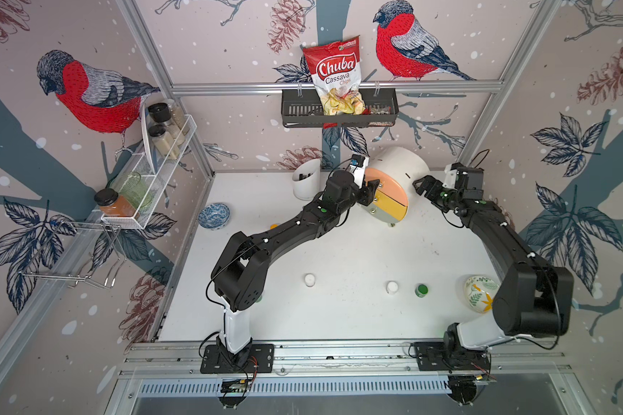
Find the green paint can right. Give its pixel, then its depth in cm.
(421, 291), 83.9 cm
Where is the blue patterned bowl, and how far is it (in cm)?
(214, 216), 104.8 cm
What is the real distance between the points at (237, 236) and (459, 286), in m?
0.764
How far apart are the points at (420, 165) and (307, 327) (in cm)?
65.1
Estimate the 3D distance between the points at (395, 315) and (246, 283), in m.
0.555
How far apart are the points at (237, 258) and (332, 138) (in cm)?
79.6
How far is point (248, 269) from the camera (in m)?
0.481
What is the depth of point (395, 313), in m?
0.827
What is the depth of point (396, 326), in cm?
79.9
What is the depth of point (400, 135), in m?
1.159
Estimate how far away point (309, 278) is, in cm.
86.7
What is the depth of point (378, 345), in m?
0.778
